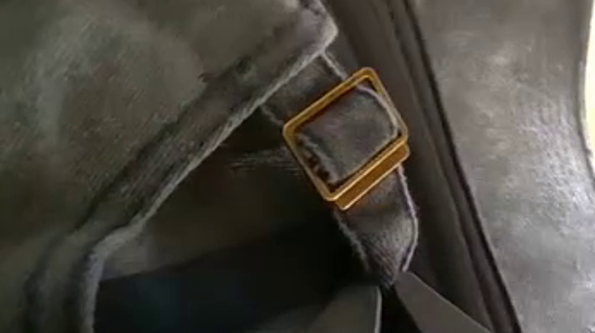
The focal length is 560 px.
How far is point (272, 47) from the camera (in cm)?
10.4
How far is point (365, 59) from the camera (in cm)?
12.0
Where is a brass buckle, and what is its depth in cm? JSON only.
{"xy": [343, 196], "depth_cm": 10.0}
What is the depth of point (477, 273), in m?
0.121
